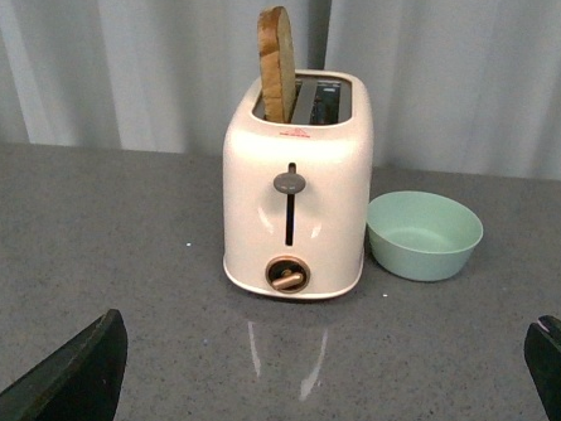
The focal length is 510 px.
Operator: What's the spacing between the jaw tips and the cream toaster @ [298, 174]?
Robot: The fingertips are 11.0 in from the cream toaster @ [298, 174].
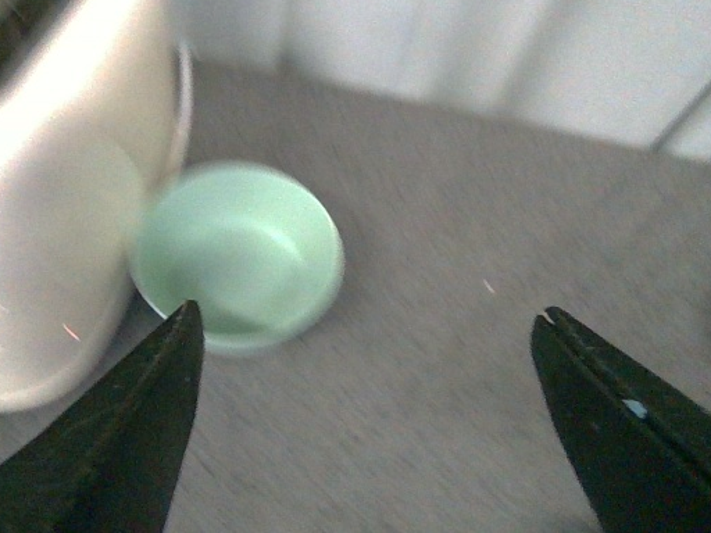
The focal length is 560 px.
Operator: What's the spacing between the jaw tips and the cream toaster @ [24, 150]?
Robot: The fingertips are 5.8 in from the cream toaster @ [24, 150].
